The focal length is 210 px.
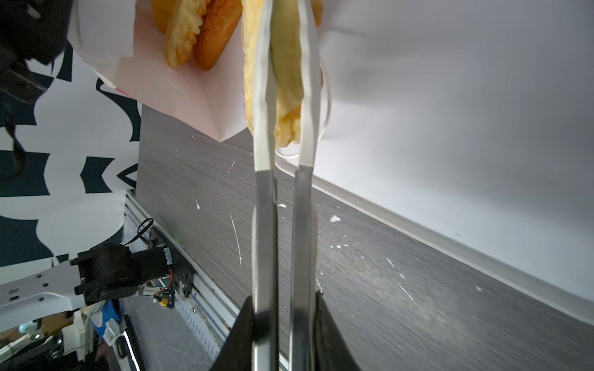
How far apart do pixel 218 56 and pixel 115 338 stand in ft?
2.78

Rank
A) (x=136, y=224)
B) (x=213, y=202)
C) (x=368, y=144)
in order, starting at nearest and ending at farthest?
(x=368, y=144), (x=213, y=202), (x=136, y=224)

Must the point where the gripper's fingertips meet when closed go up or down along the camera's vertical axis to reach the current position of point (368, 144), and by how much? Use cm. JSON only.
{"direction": "up", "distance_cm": 9.0}

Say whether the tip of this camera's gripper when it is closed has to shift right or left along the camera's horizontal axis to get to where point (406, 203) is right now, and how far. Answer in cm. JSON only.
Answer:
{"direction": "right", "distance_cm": 11.0}

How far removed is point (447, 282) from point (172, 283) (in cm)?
47.2

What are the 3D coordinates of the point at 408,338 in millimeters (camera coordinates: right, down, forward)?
(114, 128, 188)

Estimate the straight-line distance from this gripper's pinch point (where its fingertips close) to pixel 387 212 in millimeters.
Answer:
142

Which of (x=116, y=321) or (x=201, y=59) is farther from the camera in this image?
(x=116, y=321)

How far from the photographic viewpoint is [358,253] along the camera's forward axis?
214 mm

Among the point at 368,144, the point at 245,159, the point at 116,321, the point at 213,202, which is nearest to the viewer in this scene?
the point at 368,144

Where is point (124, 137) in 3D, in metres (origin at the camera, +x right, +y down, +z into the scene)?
(-0.458, -0.138, 0.598)

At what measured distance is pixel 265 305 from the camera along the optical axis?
0.244ft

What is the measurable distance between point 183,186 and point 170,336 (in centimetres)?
32.6

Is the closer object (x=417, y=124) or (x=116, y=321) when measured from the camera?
(x=417, y=124)

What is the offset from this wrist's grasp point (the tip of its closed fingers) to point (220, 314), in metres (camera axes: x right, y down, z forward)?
(-0.109, 0.155, 0.267)

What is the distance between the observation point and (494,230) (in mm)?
151

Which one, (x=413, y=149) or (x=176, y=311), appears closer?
(x=413, y=149)

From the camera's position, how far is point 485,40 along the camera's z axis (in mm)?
151

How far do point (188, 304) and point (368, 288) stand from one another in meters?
0.36

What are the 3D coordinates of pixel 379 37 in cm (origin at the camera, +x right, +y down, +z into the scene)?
(9.0, -13.1, 19.4)

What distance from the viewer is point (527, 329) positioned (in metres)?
0.14

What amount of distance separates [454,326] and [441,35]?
0.22 meters

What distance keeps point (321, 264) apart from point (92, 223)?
2.282 feet

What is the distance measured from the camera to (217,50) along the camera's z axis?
313mm

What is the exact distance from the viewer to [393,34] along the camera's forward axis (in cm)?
18.7

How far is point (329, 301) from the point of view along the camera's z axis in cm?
23.6

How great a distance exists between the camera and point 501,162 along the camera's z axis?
5.79 inches
